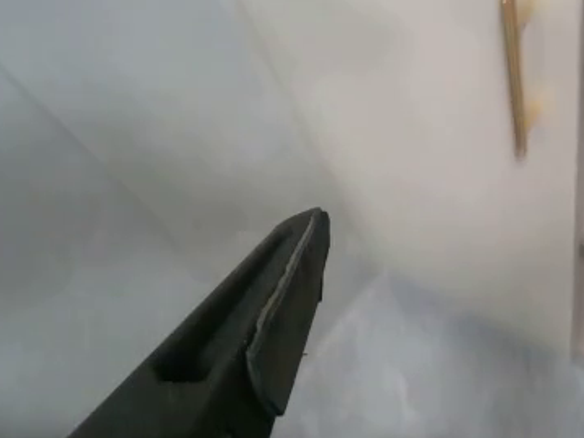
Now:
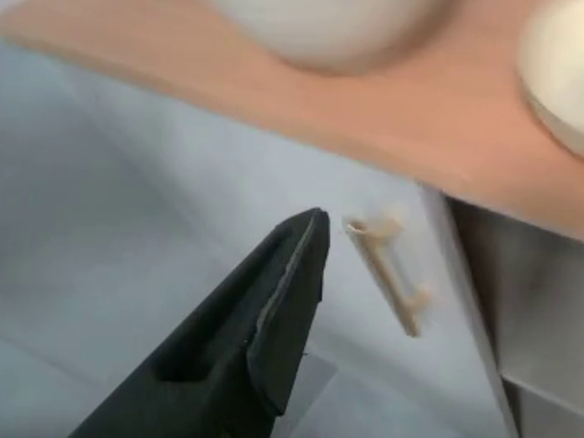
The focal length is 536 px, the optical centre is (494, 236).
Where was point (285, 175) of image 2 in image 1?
out of view
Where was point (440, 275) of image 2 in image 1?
[564, 78]
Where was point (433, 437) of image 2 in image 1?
[479, 338]
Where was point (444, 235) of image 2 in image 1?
out of view
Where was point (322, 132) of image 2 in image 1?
out of view
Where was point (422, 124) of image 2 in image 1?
out of view
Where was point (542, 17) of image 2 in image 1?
out of view
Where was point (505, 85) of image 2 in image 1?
out of view
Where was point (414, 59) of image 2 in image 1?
out of view
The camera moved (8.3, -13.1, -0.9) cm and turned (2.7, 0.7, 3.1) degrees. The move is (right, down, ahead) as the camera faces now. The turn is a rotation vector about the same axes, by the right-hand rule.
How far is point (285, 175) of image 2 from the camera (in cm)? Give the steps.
In image 1: out of view, so can't triangulate
Depth ≈ 40.9 cm
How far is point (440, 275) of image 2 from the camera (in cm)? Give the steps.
In image 1: (564, 78)
Lens distortion: small
With the camera's turn undone = (564, 78) rotated by (-2.7, -0.7, -3.1) degrees = (549, 102)
Parallax in y = 102 - 275 = -173 px
Pixels from centre = 102 - 236 = -134 px
Depth = (focal length · move down - pixels from centre · move ahead) / parallax = (536 · (-13.1) - (-134) · (-0.9)) / (-173) = (-7021.6 - 120.6) / (-173) = -7142.2 / (-173) = 41.3 cm
